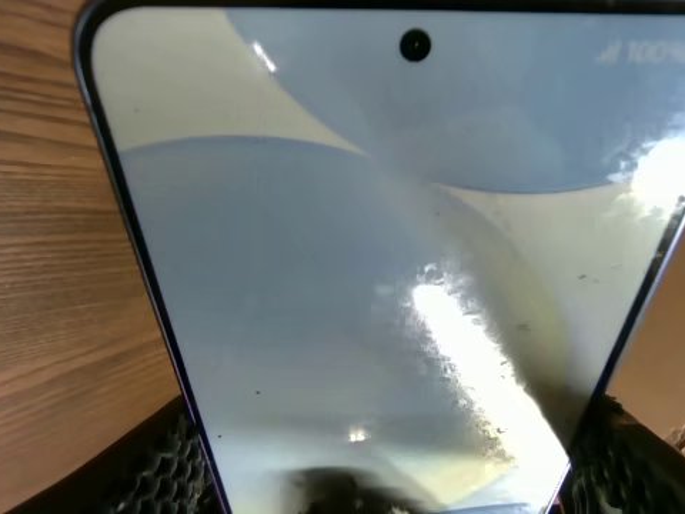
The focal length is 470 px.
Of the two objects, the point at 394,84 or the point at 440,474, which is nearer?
the point at 394,84

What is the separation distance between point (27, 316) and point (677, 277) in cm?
81.1

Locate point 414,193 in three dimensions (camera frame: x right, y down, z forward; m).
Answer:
(0.010, -0.008, 0.061)

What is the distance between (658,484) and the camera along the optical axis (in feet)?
0.207

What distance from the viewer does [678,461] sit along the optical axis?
65mm

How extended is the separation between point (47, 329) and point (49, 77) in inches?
5.00

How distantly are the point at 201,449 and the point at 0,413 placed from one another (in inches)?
8.72

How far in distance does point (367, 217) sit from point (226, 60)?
0.026 metres

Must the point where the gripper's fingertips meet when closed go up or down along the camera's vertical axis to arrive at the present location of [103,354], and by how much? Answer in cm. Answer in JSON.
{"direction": "down", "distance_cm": 2.3}

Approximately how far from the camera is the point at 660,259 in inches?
2.42

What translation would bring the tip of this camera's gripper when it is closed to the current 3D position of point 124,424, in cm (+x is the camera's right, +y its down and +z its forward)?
(-16.0, 8.6, 24.4)

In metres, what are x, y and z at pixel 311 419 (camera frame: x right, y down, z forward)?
(-0.005, 0.030, 0.085)

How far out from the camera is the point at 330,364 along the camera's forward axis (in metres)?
0.077

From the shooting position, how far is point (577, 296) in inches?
2.61

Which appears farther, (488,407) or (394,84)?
(488,407)

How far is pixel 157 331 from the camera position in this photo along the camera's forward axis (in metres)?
0.300

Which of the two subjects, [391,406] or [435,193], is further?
[391,406]

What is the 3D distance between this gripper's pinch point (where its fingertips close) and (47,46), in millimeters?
162

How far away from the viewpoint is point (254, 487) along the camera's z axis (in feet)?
0.313

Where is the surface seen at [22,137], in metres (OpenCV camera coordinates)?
(-0.116, -0.043, 0.174)

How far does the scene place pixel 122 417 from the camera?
1.085 feet

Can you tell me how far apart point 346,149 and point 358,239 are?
0.042ft

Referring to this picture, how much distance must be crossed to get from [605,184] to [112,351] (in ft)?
0.946

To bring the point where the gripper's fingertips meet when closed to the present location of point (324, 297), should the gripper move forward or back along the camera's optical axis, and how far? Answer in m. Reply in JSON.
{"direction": "back", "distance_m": 0.025}

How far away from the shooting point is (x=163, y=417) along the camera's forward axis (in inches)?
3.24
